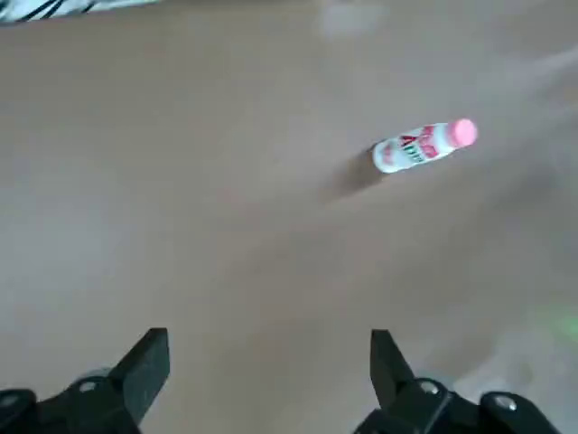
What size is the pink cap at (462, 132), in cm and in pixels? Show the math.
Actual size ≈ 4.5 cm
Edge pixels: (447, 132), (477, 132)
Apparent size = 477 − 447 = 30 px
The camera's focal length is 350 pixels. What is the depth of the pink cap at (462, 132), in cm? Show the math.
Distance = focal length × actual size ÷ apparent size = 350 × 4.5 ÷ 30 = 52.5 cm
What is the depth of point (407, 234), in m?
0.707
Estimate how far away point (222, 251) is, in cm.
59.0
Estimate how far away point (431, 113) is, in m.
0.730
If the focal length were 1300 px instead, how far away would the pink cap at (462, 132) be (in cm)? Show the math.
Distance = focal length × actual size ÷ apparent size = 1300 × 4.5 ÷ 30 = 195.0 cm
